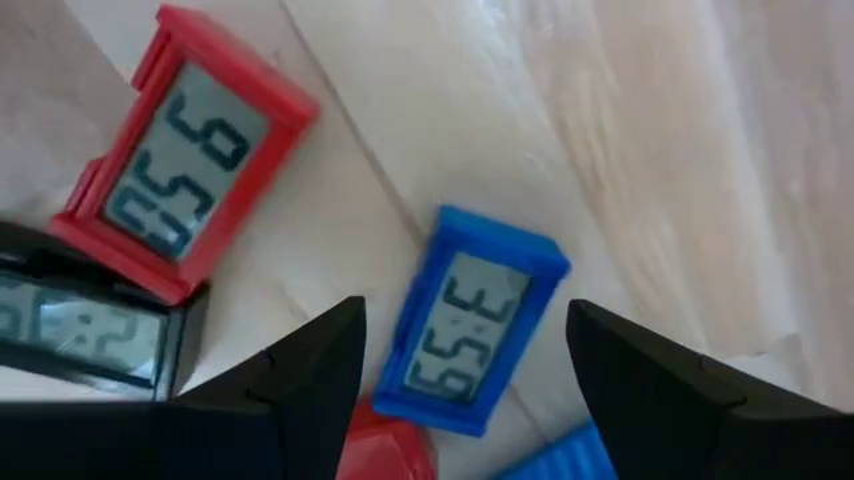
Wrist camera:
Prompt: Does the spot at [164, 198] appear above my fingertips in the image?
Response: Yes.

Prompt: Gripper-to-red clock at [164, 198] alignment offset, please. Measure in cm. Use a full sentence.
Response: Before approaching the red clock at [164, 198], the arm must first move 7.5 centimeters left and 2.9 centimeters up.

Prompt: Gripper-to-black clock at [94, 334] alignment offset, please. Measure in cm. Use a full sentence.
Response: Before approaching the black clock at [94, 334], the arm must first move 10.4 centimeters left and 1.1 centimeters down.

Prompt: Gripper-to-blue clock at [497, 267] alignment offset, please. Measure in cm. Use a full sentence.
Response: Before approaching the blue clock at [497, 267], the arm must first move 0.7 centimeters right and 1.0 centimeters up.

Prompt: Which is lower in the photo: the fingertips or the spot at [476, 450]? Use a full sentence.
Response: In the photo, the spot at [476, 450] appears lower than the fingertips.

